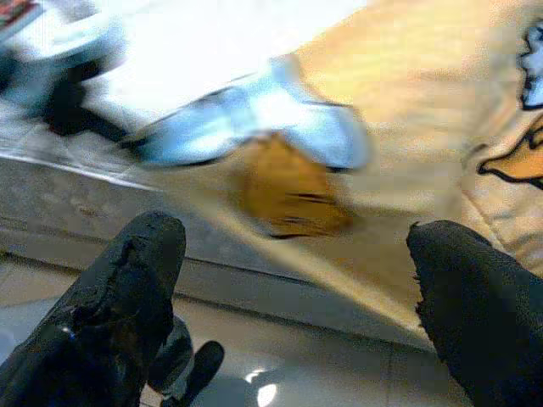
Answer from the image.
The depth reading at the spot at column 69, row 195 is 62.8 cm.
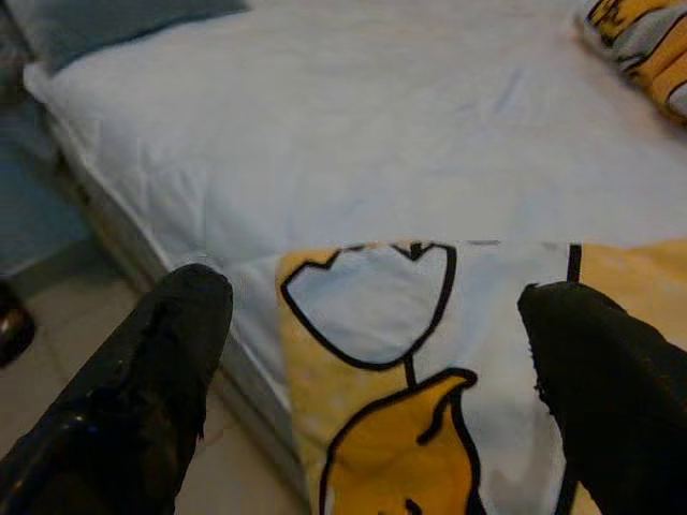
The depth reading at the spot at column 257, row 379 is 33.2 cm.
